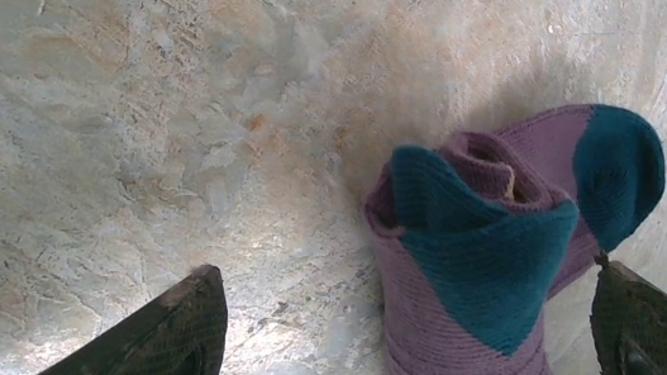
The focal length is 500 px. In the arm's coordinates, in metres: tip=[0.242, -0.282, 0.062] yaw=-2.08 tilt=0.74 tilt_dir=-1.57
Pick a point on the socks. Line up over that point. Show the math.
Socks: pixel (471, 286)
Where the gripper would land: (286, 217)
Offset right in the image ≈ 0.027 m
Offset up in the image ≈ -0.011 m
Image right, in the arm's axes = (cos(yaw), sin(yaw)) = (cos(-2.08), sin(-2.08)) = (-0.487, -0.873)
Image up, in the arm's axes = (-sin(yaw), cos(yaw)) = (0.873, -0.487)
Move = offset right * image right + offset up * image up = 0.027 * (-0.487, -0.873) + (-0.011) * (0.873, -0.487) = (-0.023, -0.018) m
Goal = tip + move = (0.242, -0.282) + (-0.023, -0.018) = (0.219, -0.300) m
Length of the move = sqrt((-0.023)^2 + (-0.018)^2) = 0.029 m
Already lined up (within 0.02 m)? 0.029 >= 0.02, so no
